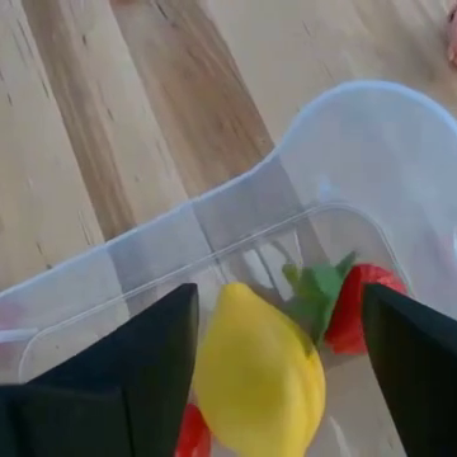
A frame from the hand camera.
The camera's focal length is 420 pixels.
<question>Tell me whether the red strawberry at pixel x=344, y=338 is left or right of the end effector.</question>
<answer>right</answer>
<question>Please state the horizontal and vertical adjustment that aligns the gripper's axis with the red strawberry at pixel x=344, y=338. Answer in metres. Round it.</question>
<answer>right by 0.02, down by 0.03</answer>
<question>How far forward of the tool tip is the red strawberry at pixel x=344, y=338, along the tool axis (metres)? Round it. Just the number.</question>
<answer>0.02</answer>
